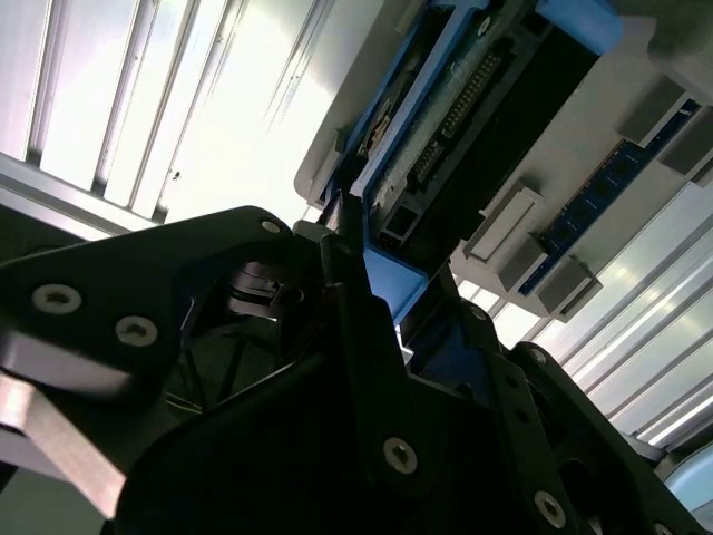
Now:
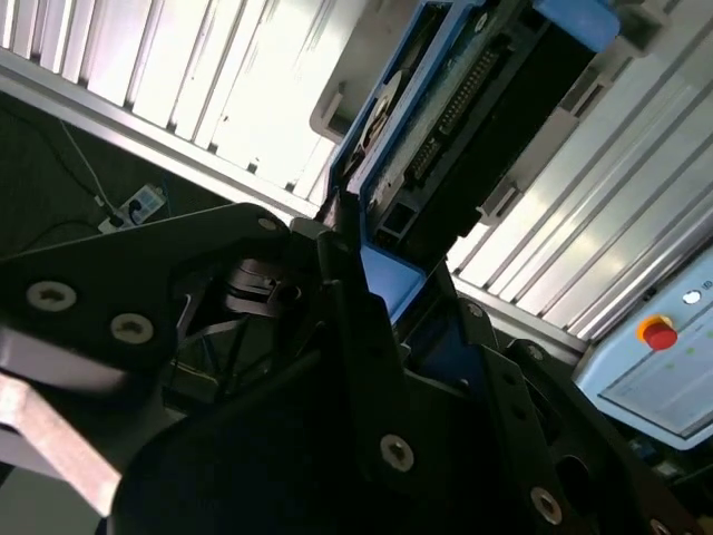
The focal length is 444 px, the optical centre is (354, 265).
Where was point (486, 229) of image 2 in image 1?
[539, 319]
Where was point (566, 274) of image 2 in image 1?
[642, 372]
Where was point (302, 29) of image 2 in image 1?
[282, 51]
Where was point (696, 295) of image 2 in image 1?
out of view
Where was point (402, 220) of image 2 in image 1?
moved
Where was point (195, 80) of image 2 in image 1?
[127, 125]
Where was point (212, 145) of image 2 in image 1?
[158, 212]
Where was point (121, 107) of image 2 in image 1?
[24, 162]
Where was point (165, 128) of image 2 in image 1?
[90, 190]
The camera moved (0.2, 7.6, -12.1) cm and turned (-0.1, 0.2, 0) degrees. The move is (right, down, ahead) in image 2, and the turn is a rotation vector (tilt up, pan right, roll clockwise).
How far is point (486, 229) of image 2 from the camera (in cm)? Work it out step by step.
In image 1: (539, 319)
Lens distortion: small
Without the rotation = (539, 319) rotated by (0.1, -0.2, 0) degrees = (537, 318)
Parallax in y = 318 - 229 = 89 px
Pixels from centre = 318 - 265 = 53 px
Depth = (focal length * move down - pixels from centre * move ahead) / parallax = (444 * 7.6 - 53 * (-12.1)) / 89 = (3374.4 - (-641.3)) / 89 = 4015.7 / 89 = 45.1 cm
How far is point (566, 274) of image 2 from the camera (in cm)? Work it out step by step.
In image 1: (642, 372)
Lens distortion: small
Without the rotation = (642, 372) rotated by (0.1, -0.2, 0) degrees = (640, 371)
Parallax in y = 371 - 274 = 97 px
Pixels from centre = 371 - 265 = 106 px
Depth = (focal length * move down - pixels from centre * move ahead) / parallax = (444 * 7.6 - 106 * (-12.1)) / 97 = (3374.4 - (-1282.6)) / 97 = 4657 / 97 = 48.0 cm
